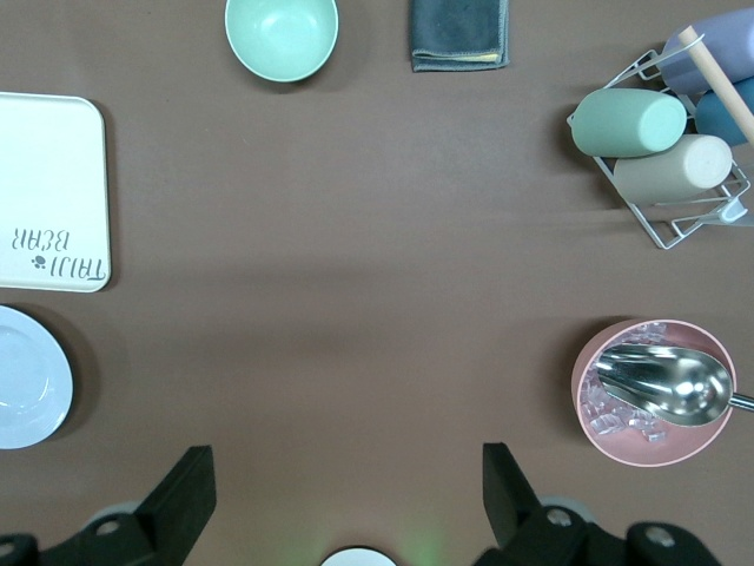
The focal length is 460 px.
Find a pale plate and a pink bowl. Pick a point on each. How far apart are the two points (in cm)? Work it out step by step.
Pale plate: at (53, 177), depth ≈ 62.4 cm
Pink bowl: at (627, 447), depth ≈ 60.6 cm
Offset across the image ≈ 86.4 cm
Depth offset = 62.4 − 60.6 = 1.8 cm
Distance = √(offset across the image² + depth offset²) = √(86.4² + 1.8²) = 86.4 cm
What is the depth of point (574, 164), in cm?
60.5
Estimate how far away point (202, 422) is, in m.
0.687
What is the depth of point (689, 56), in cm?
46.8
